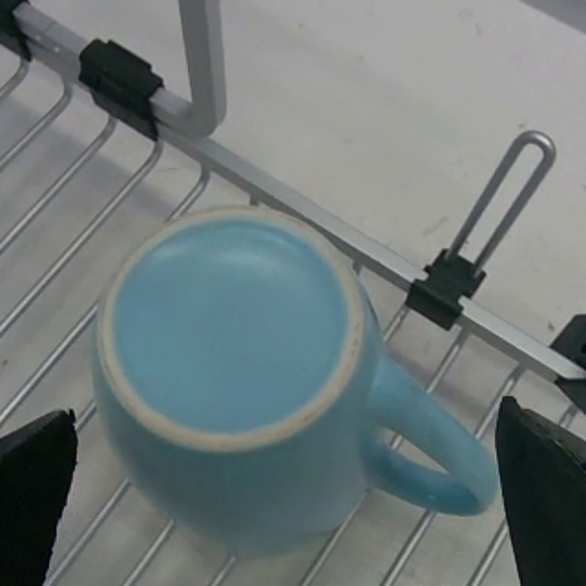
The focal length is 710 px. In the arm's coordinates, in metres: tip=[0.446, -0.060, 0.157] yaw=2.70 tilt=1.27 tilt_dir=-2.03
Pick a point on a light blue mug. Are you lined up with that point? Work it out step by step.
Light blue mug: at (230, 362)
Spot straight below the gripper: (284, 469)
Gap right in the image ≈ -0.012 m
Gap up in the image ≈ 0.020 m
Image right, in the arm's axes = (cos(yaw), sin(yaw)) = (cos(2.70), sin(2.70)) = (-0.904, 0.427)
Image up, in the arm's axes = (-sin(yaw), cos(yaw)) = (-0.427, -0.904)
Move = gap right · image right + gap up · image up = -0.012 · (-0.904, 0.427) + 0.020 · (-0.427, -0.904) = (0.002, -0.023) m
New position = tip + move = (0.446, -0.060) + (0.002, -0.023) = (0.448, -0.083) m
Length of the move = √(0.002² + (-0.023)²) = 0.023 m
Lined up (within 0.02 m)? 0.023 ≥ 0.02, so no
